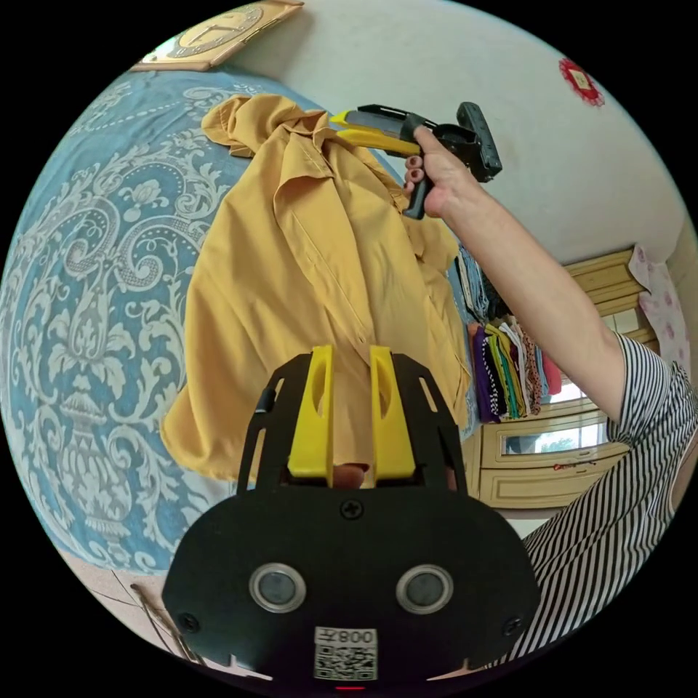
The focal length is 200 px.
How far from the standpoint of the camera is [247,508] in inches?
1.75

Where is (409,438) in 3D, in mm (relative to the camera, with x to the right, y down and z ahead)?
(22, 31, 72)

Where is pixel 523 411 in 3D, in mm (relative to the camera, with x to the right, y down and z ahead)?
(696, 228, 628)

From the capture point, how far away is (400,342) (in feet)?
1.201

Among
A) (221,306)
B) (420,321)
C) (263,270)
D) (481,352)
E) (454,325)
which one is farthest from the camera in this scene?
(481,352)

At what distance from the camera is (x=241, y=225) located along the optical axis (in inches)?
7.08

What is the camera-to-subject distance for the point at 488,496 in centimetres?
127.1

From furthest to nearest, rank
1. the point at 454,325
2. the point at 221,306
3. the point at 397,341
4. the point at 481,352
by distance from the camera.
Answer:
the point at 481,352
the point at 454,325
the point at 397,341
the point at 221,306

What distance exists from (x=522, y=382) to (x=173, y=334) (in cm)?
99.9

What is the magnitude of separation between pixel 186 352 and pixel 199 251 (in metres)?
0.104

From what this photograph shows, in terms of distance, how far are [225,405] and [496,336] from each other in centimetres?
95.0

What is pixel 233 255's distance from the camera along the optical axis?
17.2cm

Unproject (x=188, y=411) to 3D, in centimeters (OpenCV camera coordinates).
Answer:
(-12.3, 4.2, 12.3)

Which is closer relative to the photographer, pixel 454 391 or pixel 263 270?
pixel 263 270

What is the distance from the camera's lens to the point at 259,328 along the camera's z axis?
18.9 centimetres

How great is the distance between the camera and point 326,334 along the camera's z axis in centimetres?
24.9

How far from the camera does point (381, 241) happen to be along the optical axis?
1.310ft

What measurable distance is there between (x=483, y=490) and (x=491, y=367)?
138.8cm

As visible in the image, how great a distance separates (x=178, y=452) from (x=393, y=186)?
66.2 centimetres

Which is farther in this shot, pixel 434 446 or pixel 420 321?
pixel 420 321

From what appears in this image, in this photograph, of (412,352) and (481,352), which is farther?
(481,352)

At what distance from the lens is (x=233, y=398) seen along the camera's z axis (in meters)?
0.153
